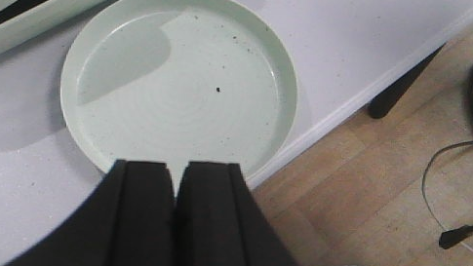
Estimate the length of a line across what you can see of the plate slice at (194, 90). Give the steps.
Real size ≈ 18.4 cm
Opposite edges: (65, 62), (295, 112)
Size in the image = √((295 - 65)² + (112 - 62)²) = 235 px
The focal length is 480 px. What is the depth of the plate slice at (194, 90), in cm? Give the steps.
Depth = focal length · real size / size in the image = 480 · 18.4 / 235 = 37.6 cm
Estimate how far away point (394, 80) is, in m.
0.410
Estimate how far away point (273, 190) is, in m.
1.159
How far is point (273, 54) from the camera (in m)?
0.399
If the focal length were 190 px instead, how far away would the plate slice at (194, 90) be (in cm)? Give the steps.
Depth = focal length · real size / size in the image = 190 · 18.4 / 235 = 14.9 cm
